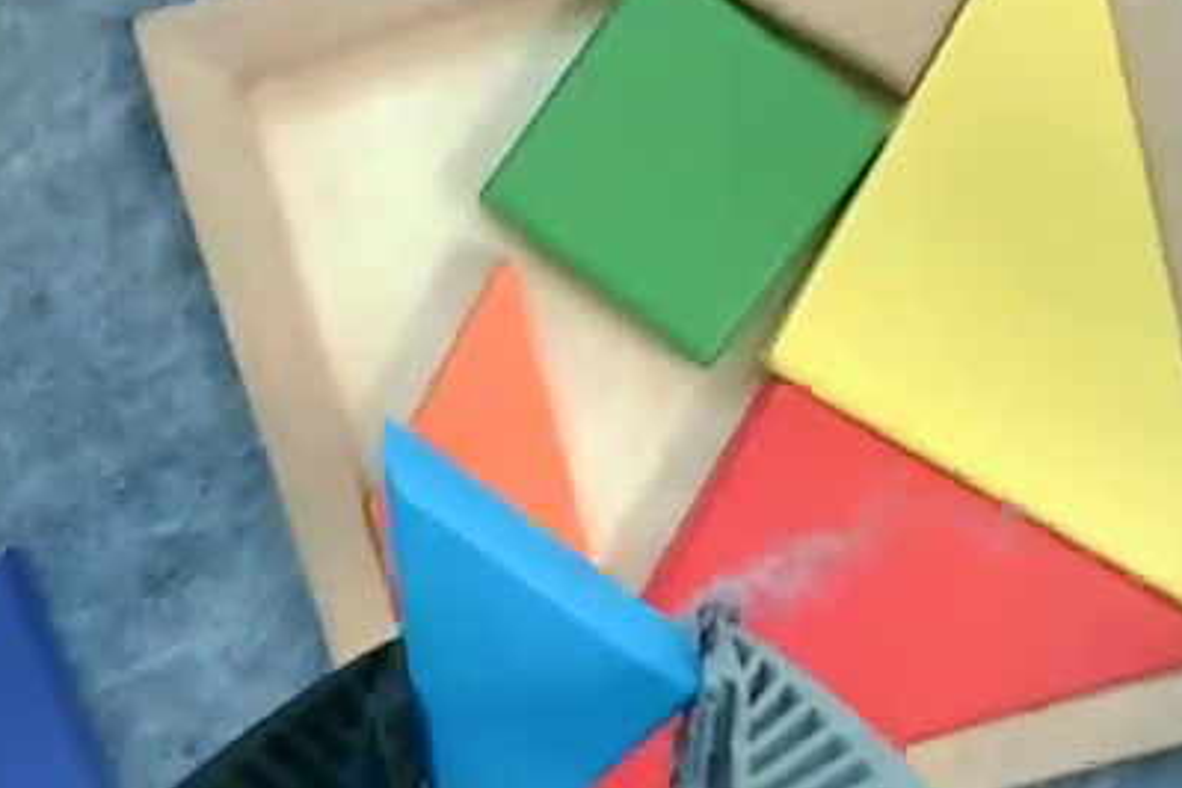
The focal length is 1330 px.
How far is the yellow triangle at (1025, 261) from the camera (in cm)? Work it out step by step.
True size ≈ 4.4 cm
Endpoints: (793, 312), (1161, 232)
Size in pixels = √((1161 - 793)² + (312 - 232)²) = 377 px
Distance from the camera = focal length × true size / size in pixels = 1330 × 4.4 / 377 = 15.5 cm
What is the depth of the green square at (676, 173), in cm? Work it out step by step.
True size ≈ 3.6 cm
Endpoints: (596, 287), (775, 33)
Size in pixels = √((775 - 596)² + (287 - 33)²) = 311 px
Distance from the camera = focal length × true size / size in pixels = 1330 × 3.6 / 311 = 15.4 cm
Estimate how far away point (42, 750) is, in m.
0.171
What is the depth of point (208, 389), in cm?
17.2
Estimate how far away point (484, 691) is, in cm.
11.9
